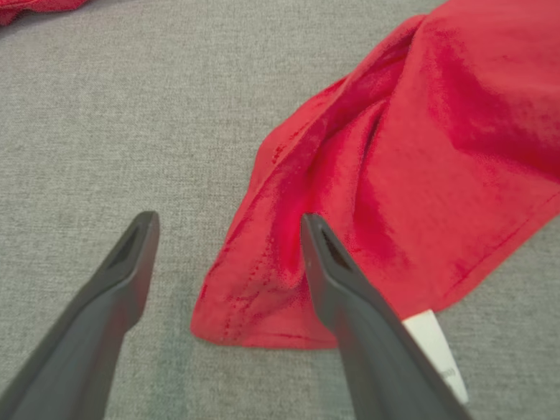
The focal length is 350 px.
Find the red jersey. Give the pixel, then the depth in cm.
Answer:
[477,123], 15.8 cm

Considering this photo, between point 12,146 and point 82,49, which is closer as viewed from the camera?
point 12,146

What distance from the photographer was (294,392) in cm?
12.5

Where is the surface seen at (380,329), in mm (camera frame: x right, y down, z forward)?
(20, 24, 74)

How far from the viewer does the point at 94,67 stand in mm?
188

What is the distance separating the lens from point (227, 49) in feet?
0.65

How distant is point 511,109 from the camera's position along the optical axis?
0.15 m

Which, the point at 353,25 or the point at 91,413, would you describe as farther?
the point at 353,25

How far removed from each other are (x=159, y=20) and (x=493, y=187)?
20.5 cm

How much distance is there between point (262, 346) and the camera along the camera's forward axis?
12.5 centimetres

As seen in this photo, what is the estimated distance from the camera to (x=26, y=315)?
0.409ft

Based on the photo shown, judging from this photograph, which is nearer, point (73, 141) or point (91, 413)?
point (91, 413)

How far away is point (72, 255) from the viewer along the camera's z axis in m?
0.14

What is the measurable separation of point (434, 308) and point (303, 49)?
0.481 ft

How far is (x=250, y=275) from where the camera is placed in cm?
11.9

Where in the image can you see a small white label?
(437, 346)

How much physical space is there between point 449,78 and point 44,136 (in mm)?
194

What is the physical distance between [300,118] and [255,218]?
5.7 cm

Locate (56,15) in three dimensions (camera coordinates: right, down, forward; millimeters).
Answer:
(-154, -136, 215)
